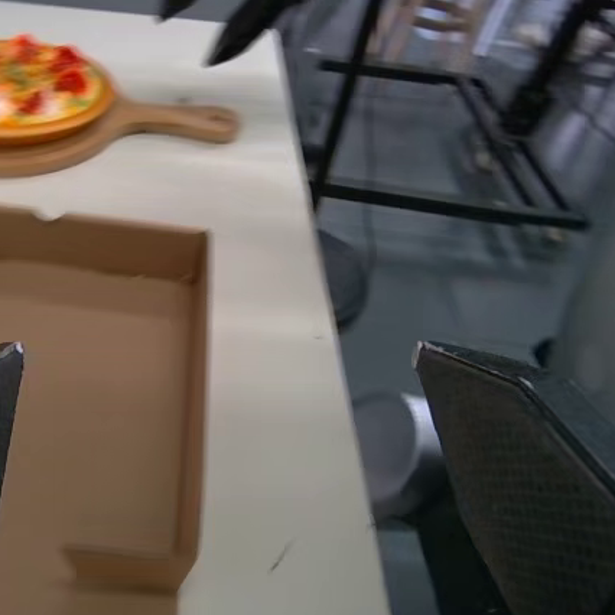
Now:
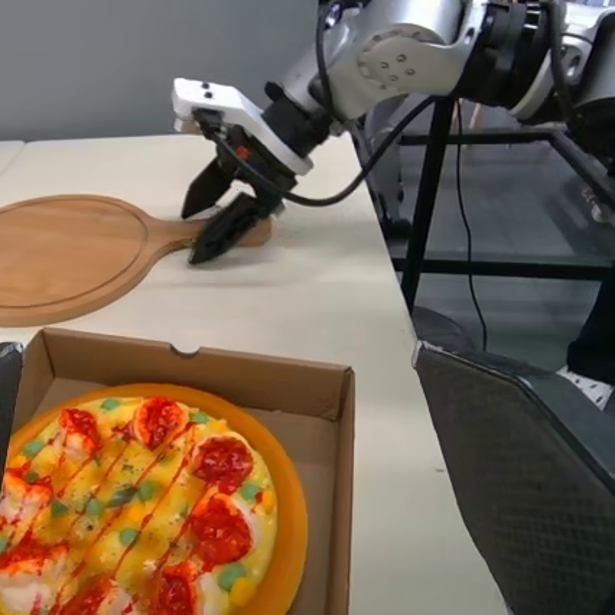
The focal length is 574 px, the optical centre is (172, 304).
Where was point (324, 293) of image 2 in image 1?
[230, 181]
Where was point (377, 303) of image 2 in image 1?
[279, 195]
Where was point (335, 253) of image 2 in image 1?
[245, 145]
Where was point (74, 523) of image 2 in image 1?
out of view
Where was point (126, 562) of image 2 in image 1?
hidden
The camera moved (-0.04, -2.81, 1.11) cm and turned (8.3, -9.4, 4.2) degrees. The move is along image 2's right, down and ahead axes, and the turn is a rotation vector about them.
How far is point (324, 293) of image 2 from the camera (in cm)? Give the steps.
In image 1: (230, 181)
Lens distortion: small
Corrected for the turn = (230, 181) rotated by (-8.3, 9.4, -4.2) degrees = (319, 256)
Parallax in y = 256 - 293 = -37 px
Pixels from centre = 256 - 304 = -48 px
Depth = (focal length × move down - pixels from centre × move ahead) / parallax = (574 × (-2.81) - (-48) × 1.11) / (-37) = (-1612.94 - (-53.28)) / (-37) = -1559.66 / (-37) = 42.2 cm
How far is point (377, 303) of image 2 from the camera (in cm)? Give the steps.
In image 1: (279, 195)
Lens distortion: small
Corrected for the turn = (279, 195) rotated by (-8.3, 9.4, -4.2) degrees = (372, 265)
Parallax in y = 265 - 303 = -38 px
Pixels from centre = 265 - 304 = -39 px
Depth = (focal length × move down - pixels from centre × move ahead) / parallax = (574 × (-2.81) - (-39) × 1.11) / (-38) = (-1612.94 - (-43.29)) / (-38) = -1569.65 / (-38) = 41.3 cm
